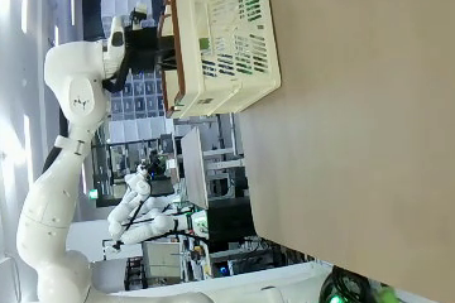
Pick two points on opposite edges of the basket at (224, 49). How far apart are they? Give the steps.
Actual span ≈ 20.3 cm
Edges: (175, 46), (275, 39)
Apparent span = √((275 − 175)² + (46 − 39)²) = 100 px
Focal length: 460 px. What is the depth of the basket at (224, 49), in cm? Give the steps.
Distance from the camera = focal length × actual span ÷ apparent span = 460 × 20.3 ÷ 100 = 93.4 cm
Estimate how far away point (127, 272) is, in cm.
514.9
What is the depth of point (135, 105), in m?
5.63
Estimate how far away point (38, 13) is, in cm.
483.9
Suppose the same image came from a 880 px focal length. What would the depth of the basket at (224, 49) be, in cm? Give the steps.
Distance from the camera = focal length × actual span ÷ apparent span = 880 × 20.3 ÷ 100 = 178.6 cm
